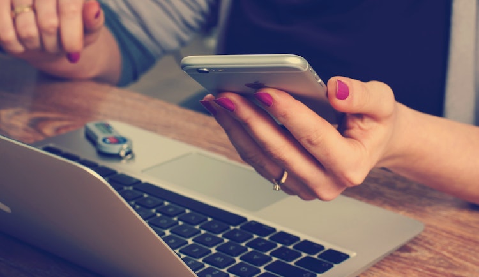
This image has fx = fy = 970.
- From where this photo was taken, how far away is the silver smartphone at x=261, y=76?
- ~48.6 cm
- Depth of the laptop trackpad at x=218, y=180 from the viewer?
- ~62.1 cm
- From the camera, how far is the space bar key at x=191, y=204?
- ~57.2 cm
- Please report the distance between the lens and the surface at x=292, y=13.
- ~91.4 cm
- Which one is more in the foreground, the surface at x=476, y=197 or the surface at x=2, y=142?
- the surface at x=2, y=142
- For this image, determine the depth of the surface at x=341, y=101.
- ~50.8 cm
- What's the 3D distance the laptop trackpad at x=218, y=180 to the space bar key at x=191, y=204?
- ~5.2 cm
